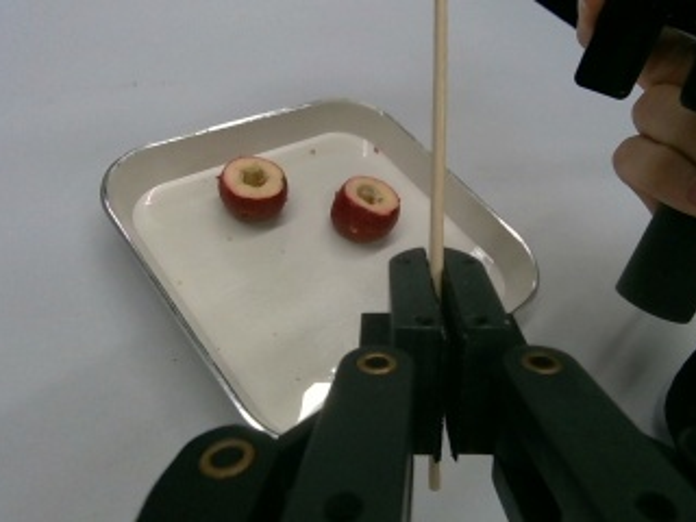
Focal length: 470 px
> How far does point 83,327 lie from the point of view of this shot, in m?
0.173m
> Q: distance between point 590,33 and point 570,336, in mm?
135mm
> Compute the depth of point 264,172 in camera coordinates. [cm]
21.1cm
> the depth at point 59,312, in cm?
17.5cm
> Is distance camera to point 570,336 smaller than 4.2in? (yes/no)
No
